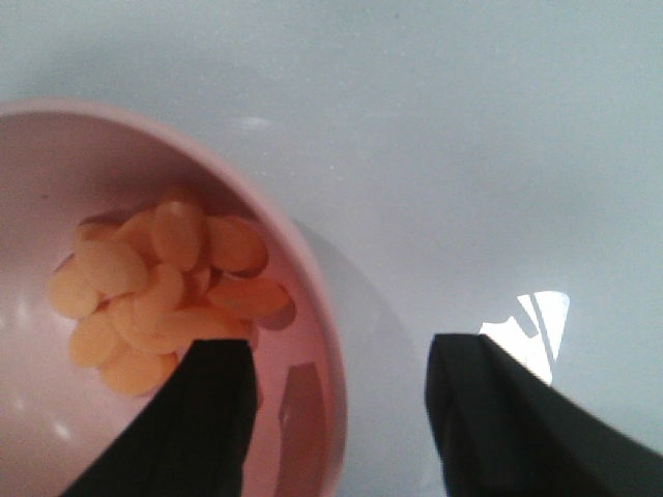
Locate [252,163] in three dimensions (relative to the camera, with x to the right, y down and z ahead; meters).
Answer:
(-0.027, -0.024, 0.164)

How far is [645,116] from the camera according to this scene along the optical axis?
0.143m

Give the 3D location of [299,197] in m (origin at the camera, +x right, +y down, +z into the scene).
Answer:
(-0.011, -0.013, 0.163)

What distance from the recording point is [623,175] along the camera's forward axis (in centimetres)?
14.7

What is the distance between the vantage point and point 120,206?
162 millimetres

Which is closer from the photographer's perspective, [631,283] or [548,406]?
[548,406]

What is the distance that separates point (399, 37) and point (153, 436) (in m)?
0.126

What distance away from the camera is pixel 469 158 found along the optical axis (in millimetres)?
153

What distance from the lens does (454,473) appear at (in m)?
0.087

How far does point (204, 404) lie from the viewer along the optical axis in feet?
0.282

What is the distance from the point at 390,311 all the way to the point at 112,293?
8.8 centimetres

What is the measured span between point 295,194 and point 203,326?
5.0 centimetres

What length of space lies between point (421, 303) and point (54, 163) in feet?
0.373

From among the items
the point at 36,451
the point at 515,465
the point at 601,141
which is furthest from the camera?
the point at 36,451

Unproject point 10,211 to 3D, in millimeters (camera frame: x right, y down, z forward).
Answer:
(-91, -7, 144)

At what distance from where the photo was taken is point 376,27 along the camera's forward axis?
6.03 inches

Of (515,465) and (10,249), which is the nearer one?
(515,465)

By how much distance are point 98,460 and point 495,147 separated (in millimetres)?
128

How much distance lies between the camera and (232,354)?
0.101 meters

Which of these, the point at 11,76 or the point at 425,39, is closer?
the point at 425,39

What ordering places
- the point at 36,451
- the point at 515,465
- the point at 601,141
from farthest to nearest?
the point at 36,451, the point at 601,141, the point at 515,465

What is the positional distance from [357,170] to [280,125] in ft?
0.094

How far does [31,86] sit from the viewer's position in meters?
0.174
